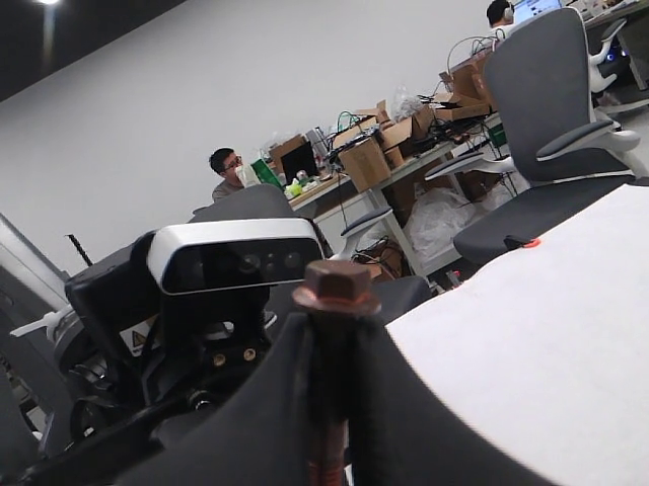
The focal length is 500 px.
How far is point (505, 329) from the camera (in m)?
0.547
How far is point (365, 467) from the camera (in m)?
0.077
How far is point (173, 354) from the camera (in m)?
0.218
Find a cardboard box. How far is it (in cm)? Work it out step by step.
Pixel: (363, 161)
Endpoints: (356, 144), (376, 184)
Size in pixels = √((376 − 356)² + (184 − 144)²) = 45 px
True size ≈ 21.8 cm
Depth = focal length × true size / size in pixels = 500 × 21.8 / 45 = 242.2 cm
